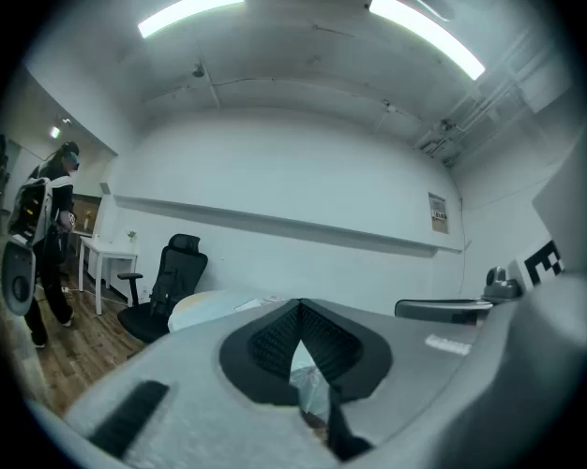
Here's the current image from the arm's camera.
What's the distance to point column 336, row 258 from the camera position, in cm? approximately 141.2 cm
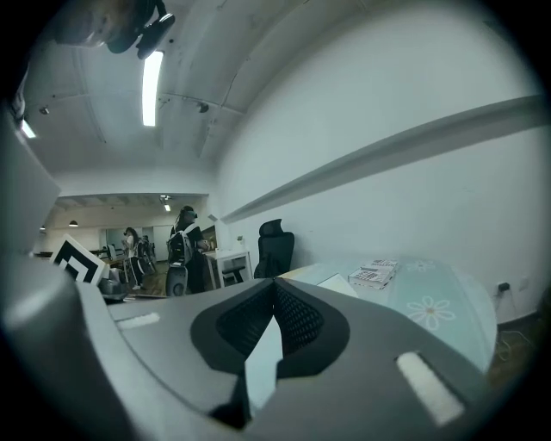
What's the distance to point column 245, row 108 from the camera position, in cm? approximately 177.4 cm
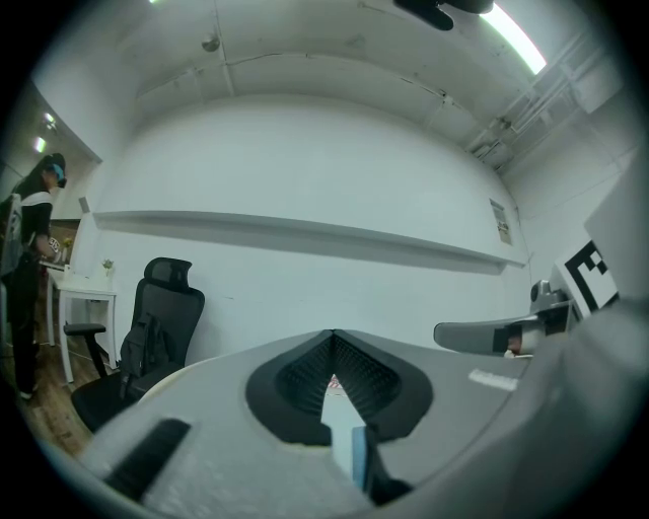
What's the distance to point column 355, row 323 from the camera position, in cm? approximately 91.0 cm
